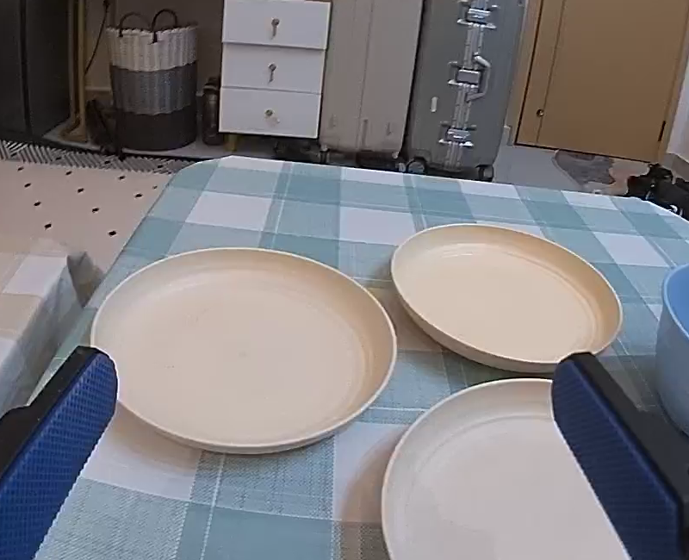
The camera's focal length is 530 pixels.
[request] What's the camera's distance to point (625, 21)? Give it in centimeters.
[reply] 253.1 cm
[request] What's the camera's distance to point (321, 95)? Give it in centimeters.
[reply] 219.0 cm
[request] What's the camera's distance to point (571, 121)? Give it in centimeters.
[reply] 289.2 cm
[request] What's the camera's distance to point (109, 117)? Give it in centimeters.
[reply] 232.3 cm
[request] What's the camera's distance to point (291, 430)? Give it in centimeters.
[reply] 36.4 cm
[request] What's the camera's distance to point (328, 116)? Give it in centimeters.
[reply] 224.7 cm
